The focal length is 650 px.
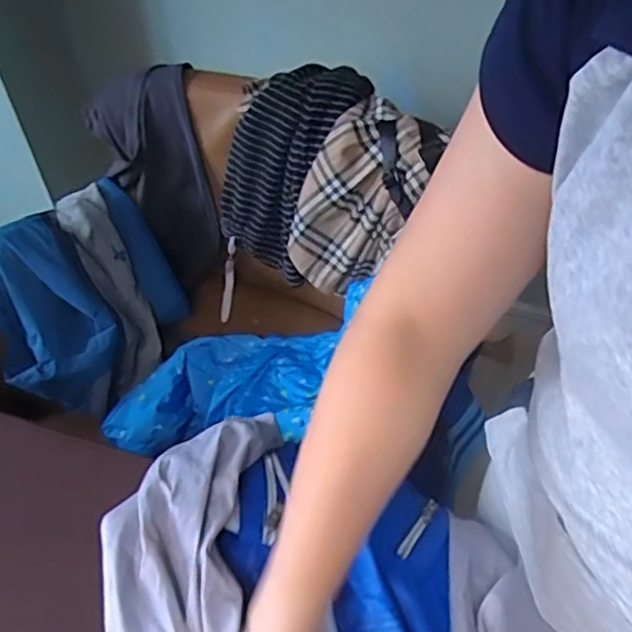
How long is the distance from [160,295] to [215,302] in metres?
0.10

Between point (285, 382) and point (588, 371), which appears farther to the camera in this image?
point (285, 382)

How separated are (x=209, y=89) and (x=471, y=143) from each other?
2.415 ft

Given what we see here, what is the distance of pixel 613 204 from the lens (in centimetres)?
24.9

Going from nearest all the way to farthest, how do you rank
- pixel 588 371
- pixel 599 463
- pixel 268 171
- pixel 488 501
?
pixel 588 371
pixel 599 463
pixel 488 501
pixel 268 171

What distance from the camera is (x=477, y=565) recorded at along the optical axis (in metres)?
0.51

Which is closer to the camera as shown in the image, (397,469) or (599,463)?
(599,463)

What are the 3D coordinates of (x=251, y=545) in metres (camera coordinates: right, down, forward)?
(-0.051, 0.183, 0.517)

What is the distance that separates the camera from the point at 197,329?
43.51 inches

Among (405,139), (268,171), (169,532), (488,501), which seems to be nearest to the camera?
(169,532)

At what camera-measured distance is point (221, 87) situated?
97.7cm

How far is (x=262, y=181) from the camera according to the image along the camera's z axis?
0.97 meters

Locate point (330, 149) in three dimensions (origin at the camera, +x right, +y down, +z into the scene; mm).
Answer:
(20, -232, 903)

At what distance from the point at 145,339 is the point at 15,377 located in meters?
0.19

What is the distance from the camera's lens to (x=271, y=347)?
1.04 m

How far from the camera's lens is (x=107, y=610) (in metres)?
0.46

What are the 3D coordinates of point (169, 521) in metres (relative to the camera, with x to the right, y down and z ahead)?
(-0.114, 0.160, 0.504)

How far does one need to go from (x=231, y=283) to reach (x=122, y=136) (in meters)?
0.29

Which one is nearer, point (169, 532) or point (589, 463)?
point (589, 463)

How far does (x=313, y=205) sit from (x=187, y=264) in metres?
0.28

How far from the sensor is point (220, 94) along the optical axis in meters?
0.98

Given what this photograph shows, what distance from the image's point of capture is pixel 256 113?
0.93 m

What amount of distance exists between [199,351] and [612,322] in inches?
31.87
